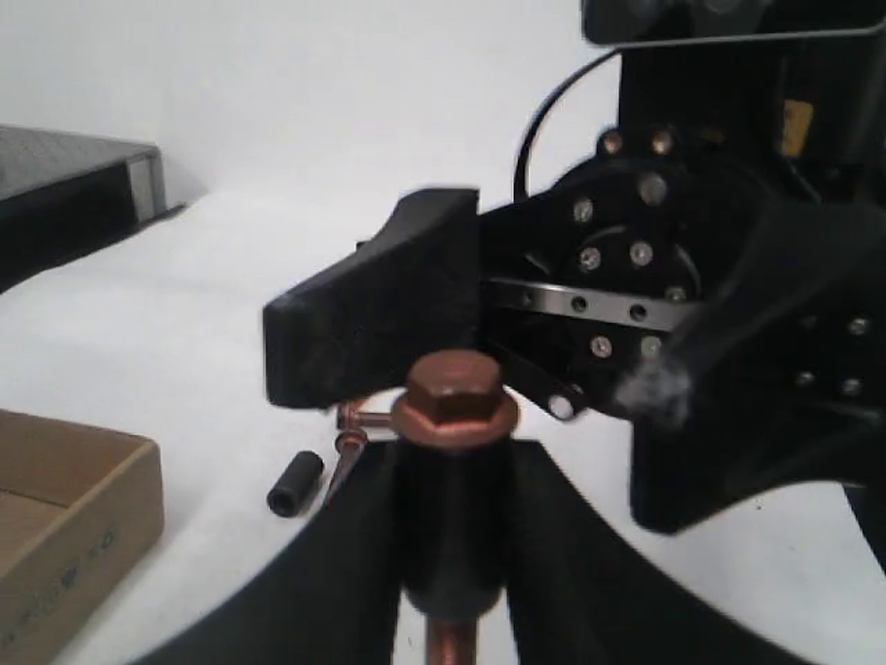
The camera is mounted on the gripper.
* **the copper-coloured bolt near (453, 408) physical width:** 1.9 centimetres
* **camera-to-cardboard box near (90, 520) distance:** 27.1 centimetres
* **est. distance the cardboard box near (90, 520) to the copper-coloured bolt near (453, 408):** 22.9 centimetres
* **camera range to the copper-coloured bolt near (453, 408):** 10.3 centimetres
